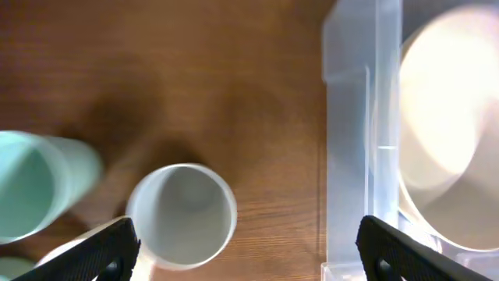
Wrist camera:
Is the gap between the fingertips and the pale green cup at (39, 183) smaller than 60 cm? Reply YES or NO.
YES
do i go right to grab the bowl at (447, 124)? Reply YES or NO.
YES
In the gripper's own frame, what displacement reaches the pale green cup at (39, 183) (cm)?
left by 20.2 cm, down by 7.1 cm, forward by 12.7 cm
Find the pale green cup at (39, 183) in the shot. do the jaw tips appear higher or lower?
lower
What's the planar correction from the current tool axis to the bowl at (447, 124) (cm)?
right by 22.0 cm, down by 3.3 cm
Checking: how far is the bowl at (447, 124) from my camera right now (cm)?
27.7 cm
